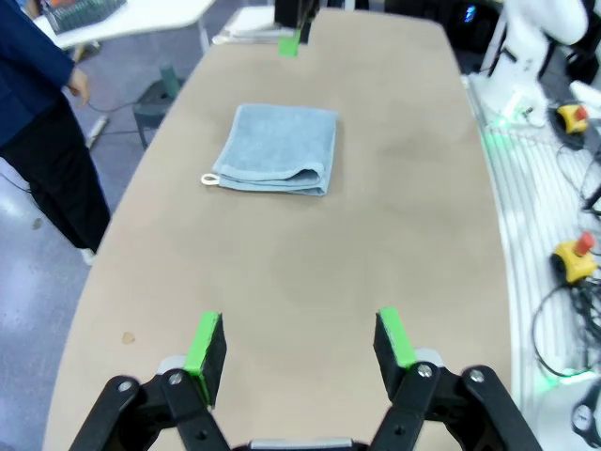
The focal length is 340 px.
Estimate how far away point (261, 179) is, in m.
0.51
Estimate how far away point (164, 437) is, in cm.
32.6
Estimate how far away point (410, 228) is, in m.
0.46
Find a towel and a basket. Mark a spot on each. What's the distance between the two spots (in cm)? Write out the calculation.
Towel: at (278, 149), depth ≈ 54.0 cm
Basket: at (73, 14), depth ≈ 92.0 cm
Offset in the image plane ≈ 111.3 cm
Depth offset = 92.0 - 54.0 = 38.0 cm
Total distance = √(offset in the image plane² + depth offset²) = √(111.3² + 38.0²) = 117.6 cm
